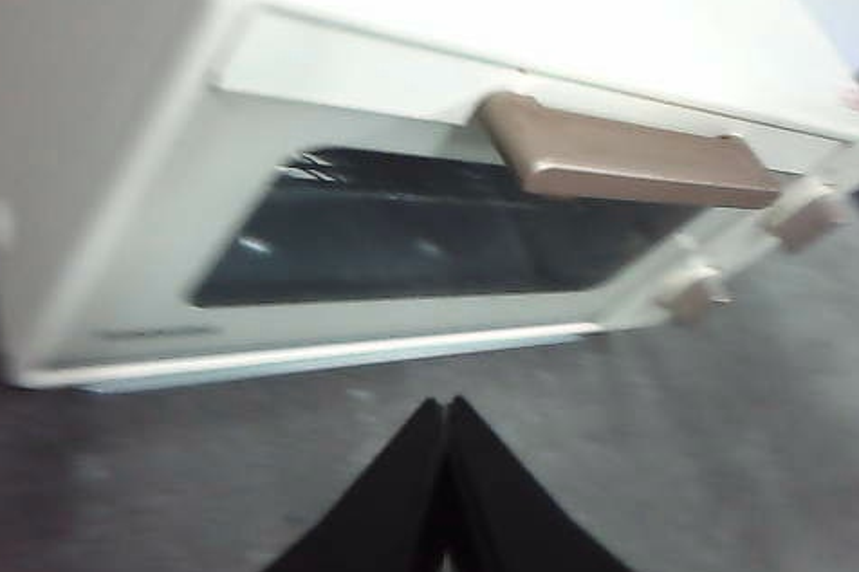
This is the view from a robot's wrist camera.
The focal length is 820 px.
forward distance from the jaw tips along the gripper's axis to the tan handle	0.105 meters
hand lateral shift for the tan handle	right 0.031 meters
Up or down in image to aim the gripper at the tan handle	up
